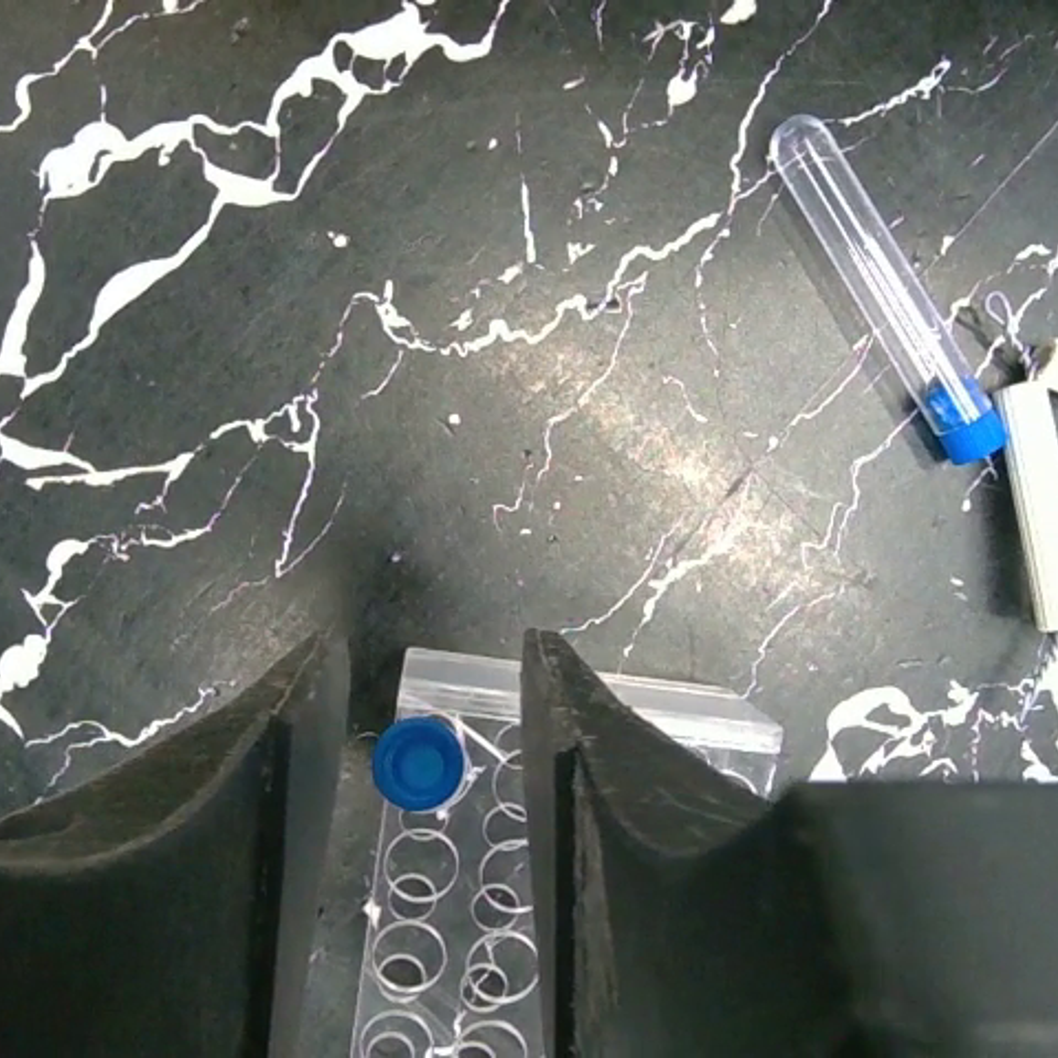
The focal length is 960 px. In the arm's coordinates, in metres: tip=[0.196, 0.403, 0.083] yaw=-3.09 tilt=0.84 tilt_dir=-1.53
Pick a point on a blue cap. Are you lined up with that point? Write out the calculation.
Blue cap: pixel (419, 765)
Going straight down, the gripper lands at: (437, 606)
Gap right in the image ≈ -0.001 m
Gap up in the image ≈ -0.013 m
Image right, in the arm's axes = (cos(yaw), sin(yaw)) = (cos(-3.09), sin(-3.09)) = (-0.999, -0.052)
Image up, in the arm's axes = (-sin(yaw), cos(yaw)) = (0.052, -0.999)
Move = gap right × image right + gap up × image up = -0.001 × (-0.999, -0.052) + (-0.013) × (0.052, -0.999) = (0.000, 0.013) m
Goal = tip + move = (0.196, 0.403) + (0.000, 0.013) = (0.196, 0.416) m
Length of the move = √(0.000² + 0.013²) = 0.013 m
Lined up (within 0.02 m)? 0.013 < 0.02, so yes
